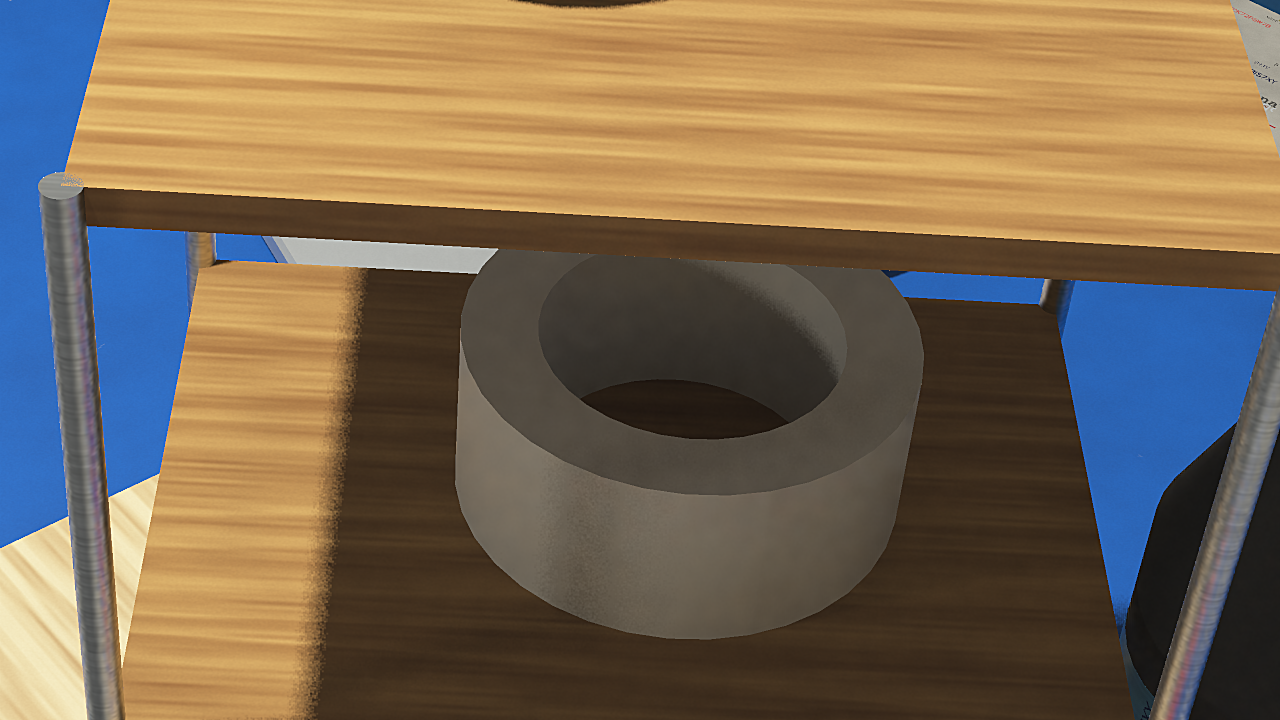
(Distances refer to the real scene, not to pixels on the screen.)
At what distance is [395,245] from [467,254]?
2.7cm

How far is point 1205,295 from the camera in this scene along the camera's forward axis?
3.363 ft

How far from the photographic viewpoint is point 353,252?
98.6 centimetres

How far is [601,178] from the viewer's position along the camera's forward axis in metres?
0.512

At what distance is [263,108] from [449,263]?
0.464 meters

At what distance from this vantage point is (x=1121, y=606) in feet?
2.930

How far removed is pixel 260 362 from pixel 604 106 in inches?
7.95

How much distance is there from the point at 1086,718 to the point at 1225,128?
15.9cm

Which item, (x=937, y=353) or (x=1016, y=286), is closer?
(x=937, y=353)

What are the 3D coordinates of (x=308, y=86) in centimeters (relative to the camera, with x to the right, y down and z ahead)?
(-6.6, -5.5, 52.8)

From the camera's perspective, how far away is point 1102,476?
3.090 feet

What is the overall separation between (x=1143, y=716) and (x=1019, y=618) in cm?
4.4

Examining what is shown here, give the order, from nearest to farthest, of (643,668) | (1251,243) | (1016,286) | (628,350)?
(1251,243), (643,668), (628,350), (1016,286)

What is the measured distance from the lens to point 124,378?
3.092 ft

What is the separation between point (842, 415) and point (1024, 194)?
0.406ft

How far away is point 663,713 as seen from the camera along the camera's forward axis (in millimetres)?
618

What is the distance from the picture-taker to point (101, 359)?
94.9cm

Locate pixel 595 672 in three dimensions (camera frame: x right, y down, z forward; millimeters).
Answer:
(-11, 74, 627)

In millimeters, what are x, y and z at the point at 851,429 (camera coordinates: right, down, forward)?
(50, 16, 626)

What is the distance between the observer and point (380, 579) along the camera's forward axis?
0.644 m

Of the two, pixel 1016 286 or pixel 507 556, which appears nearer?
pixel 507 556

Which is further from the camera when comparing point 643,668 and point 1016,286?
point 1016,286

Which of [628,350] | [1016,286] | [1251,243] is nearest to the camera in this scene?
[1251,243]
